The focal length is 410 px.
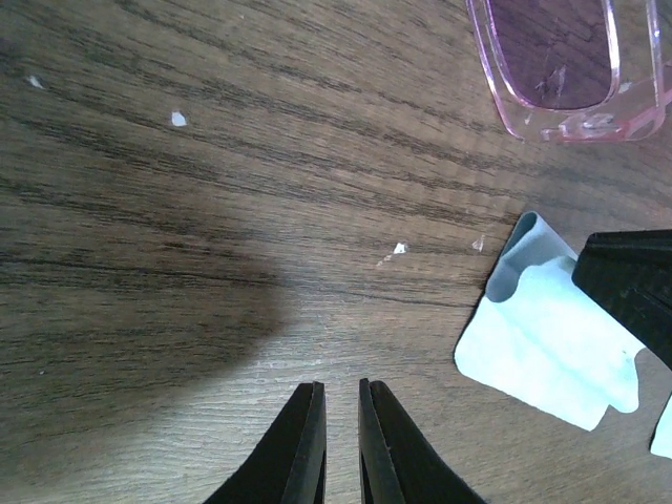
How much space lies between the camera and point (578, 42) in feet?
0.466

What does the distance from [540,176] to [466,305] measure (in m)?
0.054

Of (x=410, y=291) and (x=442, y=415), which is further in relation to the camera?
(x=442, y=415)

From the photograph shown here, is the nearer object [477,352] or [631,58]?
[631,58]

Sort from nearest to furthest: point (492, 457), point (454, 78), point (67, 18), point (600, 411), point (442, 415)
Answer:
point (67, 18)
point (454, 78)
point (442, 415)
point (492, 457)
point (600, 411)

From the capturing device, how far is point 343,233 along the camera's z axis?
112mm

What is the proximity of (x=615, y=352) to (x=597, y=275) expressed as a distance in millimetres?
87

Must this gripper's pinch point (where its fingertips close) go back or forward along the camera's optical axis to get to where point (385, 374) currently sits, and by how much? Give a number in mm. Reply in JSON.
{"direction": "forward", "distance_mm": 37}

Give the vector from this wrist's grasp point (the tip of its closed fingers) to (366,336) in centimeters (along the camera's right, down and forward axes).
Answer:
(0.7, -1.0, 2.9)

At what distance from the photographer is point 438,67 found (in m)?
0.115

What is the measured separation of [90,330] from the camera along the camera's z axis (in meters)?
0.086

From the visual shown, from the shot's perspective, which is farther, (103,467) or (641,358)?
(641,358)

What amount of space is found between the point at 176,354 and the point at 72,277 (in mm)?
28

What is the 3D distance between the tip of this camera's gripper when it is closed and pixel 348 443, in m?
0.043

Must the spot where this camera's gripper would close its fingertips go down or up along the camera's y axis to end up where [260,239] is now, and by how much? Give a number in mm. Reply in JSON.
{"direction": "up", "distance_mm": 39}

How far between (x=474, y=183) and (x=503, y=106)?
0.97 inches

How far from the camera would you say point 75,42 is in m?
0.074

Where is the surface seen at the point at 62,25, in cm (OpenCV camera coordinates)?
(-5.0, -4.1, 7.3)

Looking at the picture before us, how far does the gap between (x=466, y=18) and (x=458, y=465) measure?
0.522 ft

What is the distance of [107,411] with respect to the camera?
0.300 ft

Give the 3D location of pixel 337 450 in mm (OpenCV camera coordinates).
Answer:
(-1, 61, 129)

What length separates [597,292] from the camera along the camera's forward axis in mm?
131

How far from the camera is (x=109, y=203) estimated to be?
0.083m

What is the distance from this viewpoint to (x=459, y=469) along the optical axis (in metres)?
0.164

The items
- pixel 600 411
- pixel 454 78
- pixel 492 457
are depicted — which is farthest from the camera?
pixel 600 411

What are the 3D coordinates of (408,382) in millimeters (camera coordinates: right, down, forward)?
(23, 43, 138)

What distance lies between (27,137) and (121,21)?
0.028m
